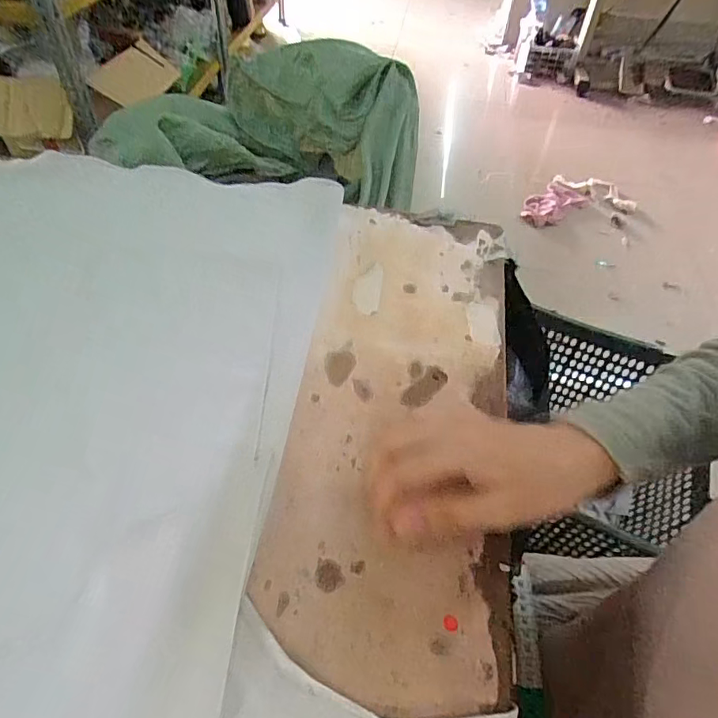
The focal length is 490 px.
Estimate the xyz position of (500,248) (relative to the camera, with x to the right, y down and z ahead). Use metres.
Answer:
(0.132, -0.103, 0.459)

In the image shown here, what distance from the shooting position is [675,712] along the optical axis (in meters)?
0.243

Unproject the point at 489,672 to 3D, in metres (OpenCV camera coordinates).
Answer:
(0.066, 0.159, 0.249)

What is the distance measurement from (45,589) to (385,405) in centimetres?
22.0

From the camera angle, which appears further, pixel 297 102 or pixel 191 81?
pixel 191 81

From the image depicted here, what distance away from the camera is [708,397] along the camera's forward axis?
31.3 cm

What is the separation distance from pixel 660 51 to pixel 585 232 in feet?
3.892

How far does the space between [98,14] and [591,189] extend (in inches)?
66.52

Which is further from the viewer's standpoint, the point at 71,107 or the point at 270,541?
the point at 71,107

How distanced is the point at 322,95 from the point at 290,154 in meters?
0.118

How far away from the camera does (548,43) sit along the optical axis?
2.294 m

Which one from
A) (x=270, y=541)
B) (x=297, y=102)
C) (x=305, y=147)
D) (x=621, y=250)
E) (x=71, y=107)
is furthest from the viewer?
(x=621, y=250)

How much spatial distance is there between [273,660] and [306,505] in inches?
3.21

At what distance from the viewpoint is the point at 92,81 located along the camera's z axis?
1287 millimetres

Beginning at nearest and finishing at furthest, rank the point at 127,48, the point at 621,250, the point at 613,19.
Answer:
the point at 127,48, the point at 621,250, the point at 613,19

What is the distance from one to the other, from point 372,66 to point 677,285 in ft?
4.080

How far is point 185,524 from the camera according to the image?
0.923 ft

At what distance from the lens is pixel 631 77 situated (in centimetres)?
232.0

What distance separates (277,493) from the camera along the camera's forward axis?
0.300 meters

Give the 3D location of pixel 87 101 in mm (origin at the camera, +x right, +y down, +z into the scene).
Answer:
(-699, -662, 1265)

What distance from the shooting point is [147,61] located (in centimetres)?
154.1

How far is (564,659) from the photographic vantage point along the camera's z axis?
37.1 cm

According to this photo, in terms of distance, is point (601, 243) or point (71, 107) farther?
point (601, 243)
